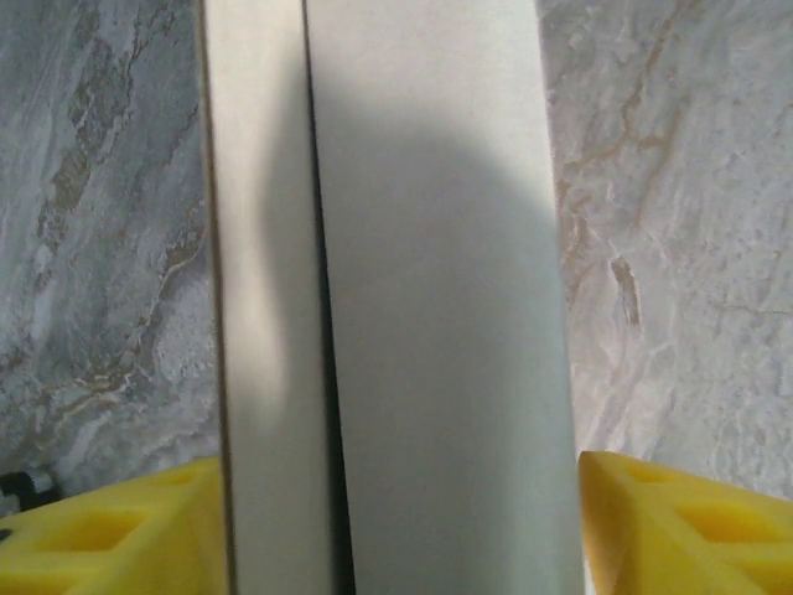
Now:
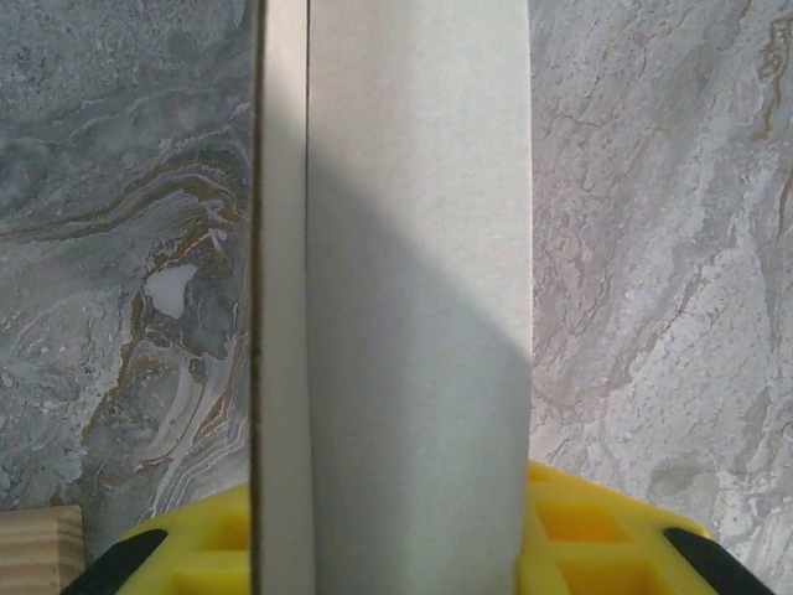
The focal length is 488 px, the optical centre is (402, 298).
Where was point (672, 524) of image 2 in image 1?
on the gripper
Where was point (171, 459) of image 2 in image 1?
out of view
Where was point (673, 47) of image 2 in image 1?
out of view
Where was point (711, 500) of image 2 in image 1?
out of view
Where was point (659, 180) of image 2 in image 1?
out of view
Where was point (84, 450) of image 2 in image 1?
out of view
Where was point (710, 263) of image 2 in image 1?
out of view
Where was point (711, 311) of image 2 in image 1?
out of view
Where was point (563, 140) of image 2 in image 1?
[739, 339]
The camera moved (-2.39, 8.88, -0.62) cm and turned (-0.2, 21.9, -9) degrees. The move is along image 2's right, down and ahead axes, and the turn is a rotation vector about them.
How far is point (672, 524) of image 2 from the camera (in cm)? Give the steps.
Match in image 1: it moves with the camera, so can't triangulate
Depth ≈ 6.3 cm
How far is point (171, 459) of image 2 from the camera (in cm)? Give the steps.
Match in image 1: out of view, so can't triangulate
Depth ≈ 18.8 cm
